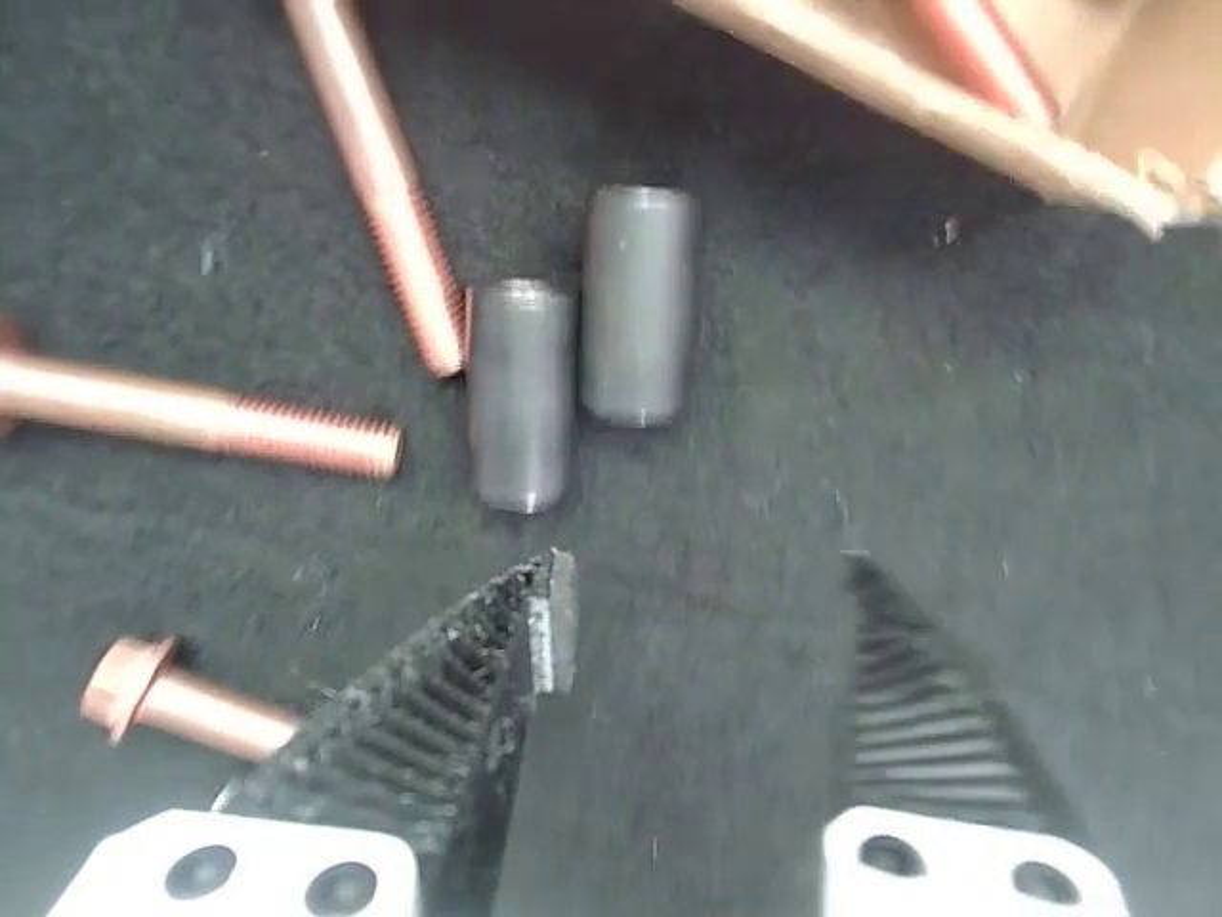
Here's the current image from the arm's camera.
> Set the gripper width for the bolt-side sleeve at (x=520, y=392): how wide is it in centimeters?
1.8 centimeters
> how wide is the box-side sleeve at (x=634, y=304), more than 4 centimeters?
No
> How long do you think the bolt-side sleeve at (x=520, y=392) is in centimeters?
4.0 centimeters
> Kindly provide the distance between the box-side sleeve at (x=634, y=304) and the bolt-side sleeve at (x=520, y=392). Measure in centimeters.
2.4 centimeters
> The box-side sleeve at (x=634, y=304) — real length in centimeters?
4.0 centimeters
